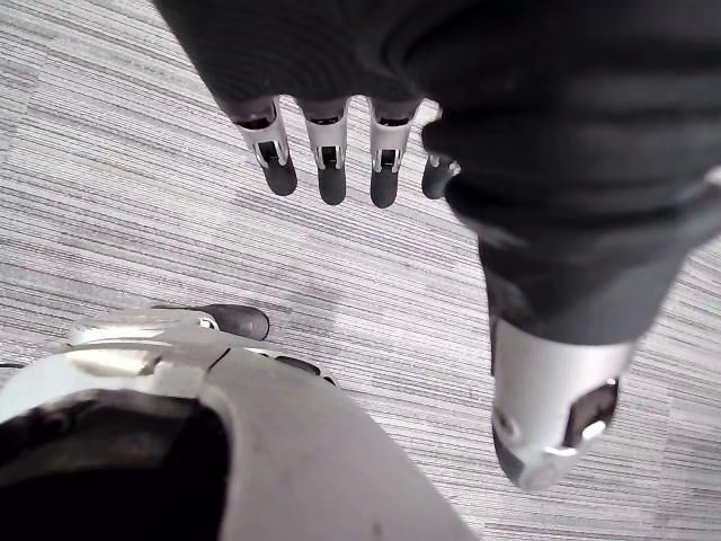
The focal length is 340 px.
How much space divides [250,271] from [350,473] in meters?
0.55

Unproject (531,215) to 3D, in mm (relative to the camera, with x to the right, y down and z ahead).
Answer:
(27, -11, 58)

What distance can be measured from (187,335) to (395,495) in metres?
0.17

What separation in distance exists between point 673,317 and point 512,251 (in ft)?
4.12

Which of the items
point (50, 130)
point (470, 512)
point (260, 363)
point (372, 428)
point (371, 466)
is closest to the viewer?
point (371, 466)

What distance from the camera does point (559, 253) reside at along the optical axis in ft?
0.19

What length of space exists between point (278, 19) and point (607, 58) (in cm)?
5.7

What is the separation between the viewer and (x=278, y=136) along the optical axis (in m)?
0.14

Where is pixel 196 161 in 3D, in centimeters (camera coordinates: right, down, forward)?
(-29.5, -20.1, 57.9)

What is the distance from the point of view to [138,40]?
22.15 inches

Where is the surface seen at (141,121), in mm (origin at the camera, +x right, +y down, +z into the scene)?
(-375, -260, 558)

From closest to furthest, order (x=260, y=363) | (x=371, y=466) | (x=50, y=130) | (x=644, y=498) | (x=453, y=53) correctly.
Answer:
(x=453, y=53)
(x=371, y=466)
(x=260, y=363)
(x=50, y=130)
(x=644, y=498)

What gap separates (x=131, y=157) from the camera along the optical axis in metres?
0.55

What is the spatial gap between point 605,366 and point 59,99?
76.7 centimetres

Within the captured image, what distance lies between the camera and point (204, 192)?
58.1 centimetres

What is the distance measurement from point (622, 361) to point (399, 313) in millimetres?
632

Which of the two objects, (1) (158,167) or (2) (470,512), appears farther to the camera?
(2) (470,512)

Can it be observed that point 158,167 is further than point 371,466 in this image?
Yes

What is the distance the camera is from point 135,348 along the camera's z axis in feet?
0.54

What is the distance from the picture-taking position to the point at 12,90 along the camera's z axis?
1.686ft

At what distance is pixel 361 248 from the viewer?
674mm

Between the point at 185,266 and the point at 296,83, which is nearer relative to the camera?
the point at 296,83

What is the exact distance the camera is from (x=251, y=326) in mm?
559
